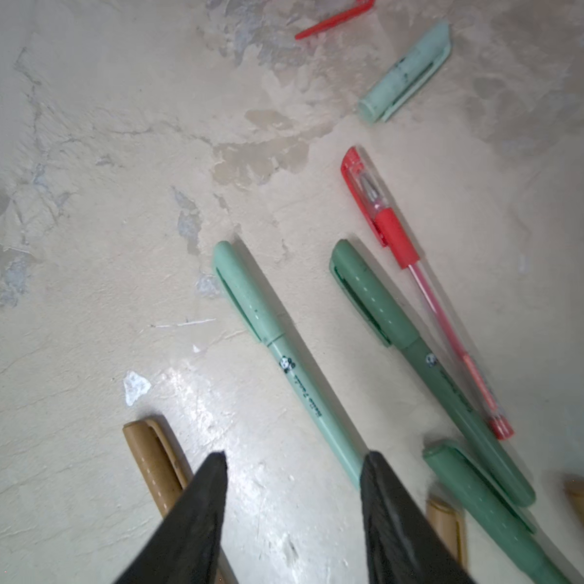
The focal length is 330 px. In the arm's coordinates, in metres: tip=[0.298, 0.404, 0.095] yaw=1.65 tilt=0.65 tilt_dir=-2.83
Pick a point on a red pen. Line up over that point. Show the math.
Red pen: pixel (363, 183)
Going straight down, the gripper lands at: (315, 423)
Gap right in the image ≈ 0.027 m
Gap up in the image ≈ 0.113 m
Image right, in the arm's axes = (cos(yaw), sin(yaw)) = (cos(1.65), sin(1.65)) = (-0.079, 0.997)
Image up, in the arm's axes = (-sin(yaw), cos(yaw)) = (-0.997, -0.079)
Move = gap right * image right + gap up * image up = 0.027 * (-0.079, 0.997) + 0.113 * (-0.997, -0.079) = (-0.115, 0.018) m
Target = tip + move = (0.298, 0.404) + (-0.115, 0.018) = (0.183, 0.422) m
Distance to move = sqrt((-0.115)^2 + 0.018^2) = 0.116 m
Lined up to begin with (within 0.02 m)? 0.116 >= 0.02, so no
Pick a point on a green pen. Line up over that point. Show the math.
Green pen: pixel (356, 278)
Going straight down, the gripper lands at: (315, 423)
Gap right in the image ≈ 0.022 m
Gap up in the image ≈ 0.065 m
Image right, in the arm's axes = (cos(yaw), sin(yaw)) = (cos(1.65), sin(1.65)) = (-0.079, 0.997)
Image up, in the arm's axes = (-sin(yaw), cos(yaw)) = (-0.997, -0.079)
Move = gap right * image right + gap up * image up = 0.022 * (-0.079, 0.997) + 0.065 * (-0.997, -0.079) = (-0.067, 0.017) m
Target = tip + move = (0.298, 0.404) + (-0.067, 0.017) = (0.231, 0.421) m
Distance to move = sqrt((-0.067)^2 + 0.017^2) = 0.069 m
Lined up to begin with (within 0.02 m)? 0.069 >= 0.02, so no
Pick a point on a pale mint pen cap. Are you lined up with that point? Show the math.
Pale mint pen cap: pixel (411, 71)
Going straight down, the gripper lands at: (315, 423)
Gap right in the image ≈ 0.053 m
Gap up in the image ≈ 0.166 m
Image right, in the arm's axes = (cos(yaw), sin(yaw)) = (cos(1.65), sin(1.65)) = (-0.079, 0.997)
Image up, in the arm's axes = (-sin(yaw), cos(yaw)) = (-0.997, -0.079)
Move = gap right * image right + gap up * image up = 0.053 * (-0.079, 0.997) + 0.166 * (-0.997, -0.079) = (-0.170, 0.040) m
Target = tip + move = (0.298, 0.404) + (-0.170, 0.040) = (0.128, 0.444) m
Distance to move = sqrt((-0.170)^2 + 0.040^2) = 0.175 m
Lined up (within 0.02 m)? 0.175 >= 0.02, so no
